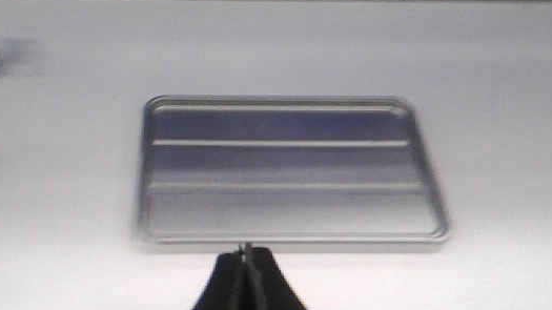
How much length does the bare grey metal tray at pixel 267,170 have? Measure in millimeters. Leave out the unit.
232
